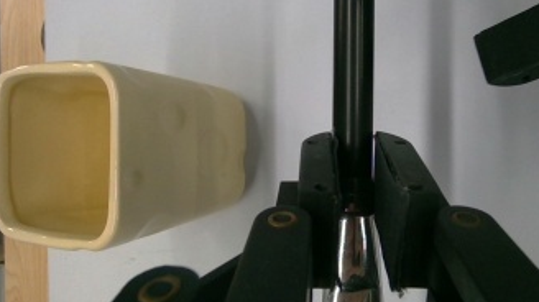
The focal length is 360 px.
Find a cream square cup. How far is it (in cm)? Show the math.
Position in the image: (117, 143)
Edge pixels: (117, 66), (117, 243)
Span in the image = 243 − 66 = 177 px
Real span ≈ 7.5 cm
Depth = focal length × real span ÷ span in the image = 360 × 7.5 ÷ 177 = 15.3 cm
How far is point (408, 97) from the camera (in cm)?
21.1
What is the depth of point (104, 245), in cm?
14.8
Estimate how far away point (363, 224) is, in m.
0.089
